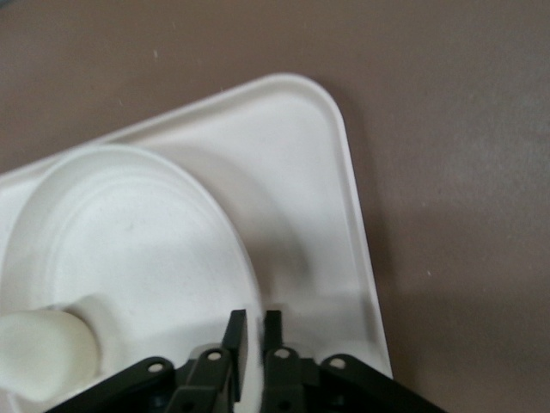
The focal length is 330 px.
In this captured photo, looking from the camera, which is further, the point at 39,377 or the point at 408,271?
the point at 39,377

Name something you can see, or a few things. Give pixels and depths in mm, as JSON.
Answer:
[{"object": "plate", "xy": [128, 250], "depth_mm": 192}]

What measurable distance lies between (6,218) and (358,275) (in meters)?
0.242

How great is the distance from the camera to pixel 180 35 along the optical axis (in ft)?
0.614

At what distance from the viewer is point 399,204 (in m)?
0.144

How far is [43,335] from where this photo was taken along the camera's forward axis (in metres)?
0.188

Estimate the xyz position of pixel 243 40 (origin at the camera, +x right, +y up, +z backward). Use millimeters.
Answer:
(-17, 87, -172)

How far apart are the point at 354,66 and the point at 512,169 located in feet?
0.258

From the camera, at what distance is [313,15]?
15.9 cm

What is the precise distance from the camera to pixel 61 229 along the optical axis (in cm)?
20.4

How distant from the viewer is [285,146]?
0.162 meters

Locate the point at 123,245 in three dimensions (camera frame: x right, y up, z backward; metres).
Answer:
(-0.090, -0.022, -0.193)

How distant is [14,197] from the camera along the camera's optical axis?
22.9cm

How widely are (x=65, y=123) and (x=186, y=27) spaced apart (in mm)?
107

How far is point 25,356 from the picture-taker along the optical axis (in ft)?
0.600

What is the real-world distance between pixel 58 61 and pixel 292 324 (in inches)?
8.99

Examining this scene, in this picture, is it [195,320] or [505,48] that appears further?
[195,320]

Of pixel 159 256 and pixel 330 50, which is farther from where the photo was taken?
pixel 159 256
